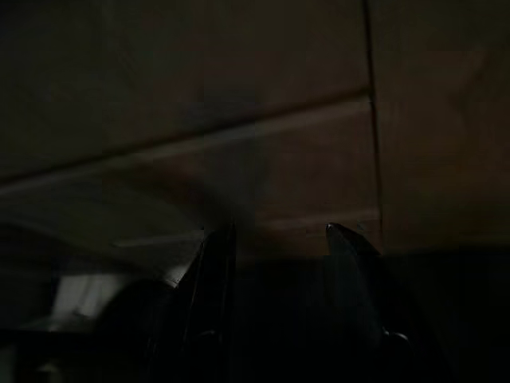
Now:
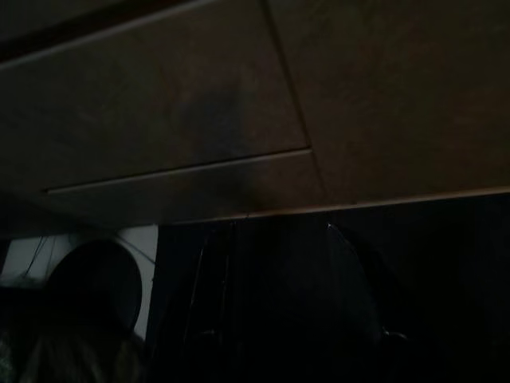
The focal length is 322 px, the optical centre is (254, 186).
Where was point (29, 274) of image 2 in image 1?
[81, 311]
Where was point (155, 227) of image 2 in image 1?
hidden
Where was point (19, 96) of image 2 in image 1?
[115, 176]
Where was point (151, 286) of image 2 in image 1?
hidden
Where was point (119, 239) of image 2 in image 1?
[168, 277]
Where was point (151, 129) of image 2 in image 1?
[231, 196]
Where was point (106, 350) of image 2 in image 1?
out of view
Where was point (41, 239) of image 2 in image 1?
[90, 276]
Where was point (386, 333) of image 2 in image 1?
on the gripper
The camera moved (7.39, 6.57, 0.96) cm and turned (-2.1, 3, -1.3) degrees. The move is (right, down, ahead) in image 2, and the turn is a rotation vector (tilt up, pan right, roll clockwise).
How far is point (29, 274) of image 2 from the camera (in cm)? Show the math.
In image 1: (81, 311)
Lens distortion: small
Without the rotation = (81, 311) rotated by (2.1, -3, 1.3) degrees = (58, 297)
Disparity in x = 58 - 29 = 29 px
Pixels from centre = 58 - 254 = -196 px
Depth = (focal length * move right - pixels from centre * move ahead) / disparity = (322 * 7.39 - (-196) * 0.96) / 29 = (2379.58 - (-188.16)) / 29 = 2567.74 / 29 = 88.5 cm
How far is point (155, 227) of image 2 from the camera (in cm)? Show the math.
In image 1: hidden, so can't triangulate
Depth by eye: about 83.3 cm
